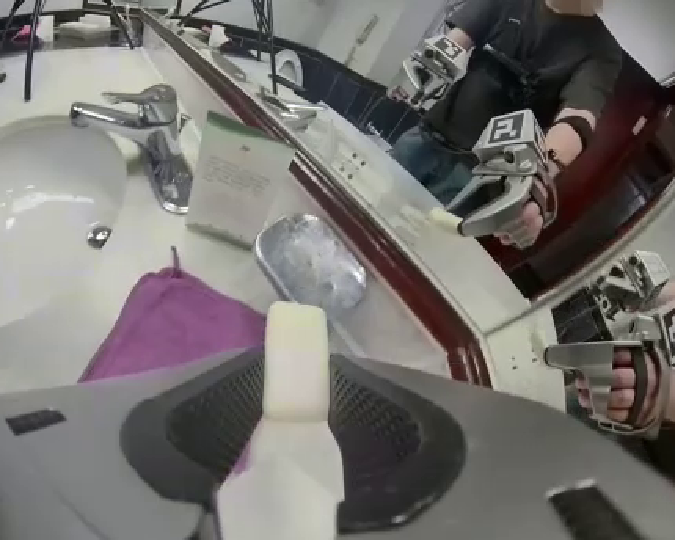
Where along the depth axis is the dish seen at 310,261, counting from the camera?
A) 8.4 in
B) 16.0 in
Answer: A
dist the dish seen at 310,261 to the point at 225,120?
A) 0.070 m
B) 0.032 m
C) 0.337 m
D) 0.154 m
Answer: D
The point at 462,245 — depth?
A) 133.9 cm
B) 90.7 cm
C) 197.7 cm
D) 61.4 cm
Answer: D
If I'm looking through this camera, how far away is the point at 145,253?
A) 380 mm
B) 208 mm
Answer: B
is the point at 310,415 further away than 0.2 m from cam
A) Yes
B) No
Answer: B
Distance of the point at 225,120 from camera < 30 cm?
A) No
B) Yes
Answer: B
